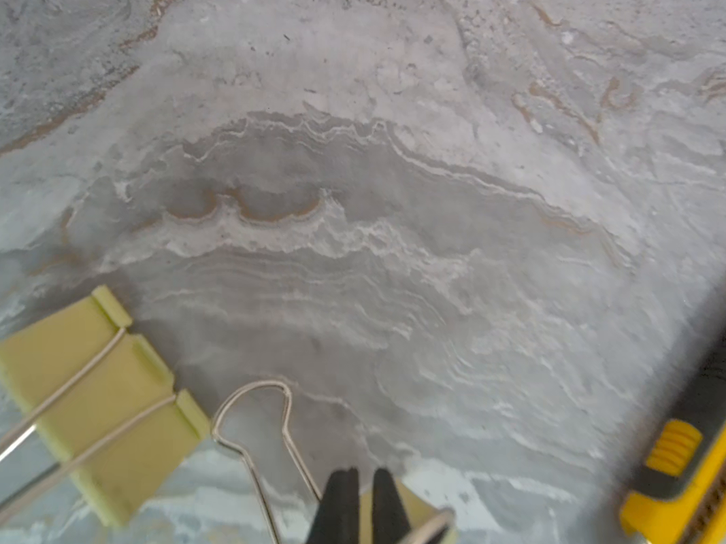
How much distance separates the camera from pixel (699, 43)? (Unit: mm) Just the number.
200
Report the depth value at pixel (4, 296). (Unit: mm) Just the number.
133
Tell me how far into the scene pixel (529, 182) sits, measured from the camera. (Unit: mm) Just the number.
173
Quick check: how far is pixel (699, 43) from pixel (247, 171)? (Unit: mm) Just the number.
209
So how far away from us is pixel (107, 90) in this picture? (Unit: mm) Just the number.
144
how far pixel (4, 296) from pixel (139, 101)
(Unit: mm) Just the number.
67
